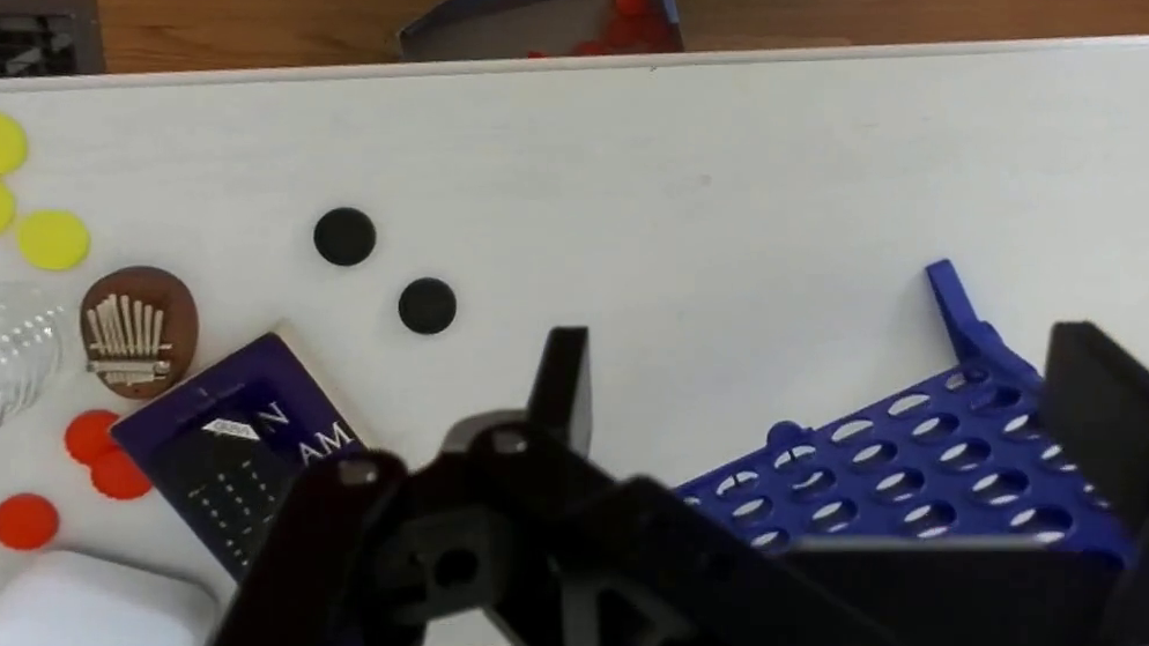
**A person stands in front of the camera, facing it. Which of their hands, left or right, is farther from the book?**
left

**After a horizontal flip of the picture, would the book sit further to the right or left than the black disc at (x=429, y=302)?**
right

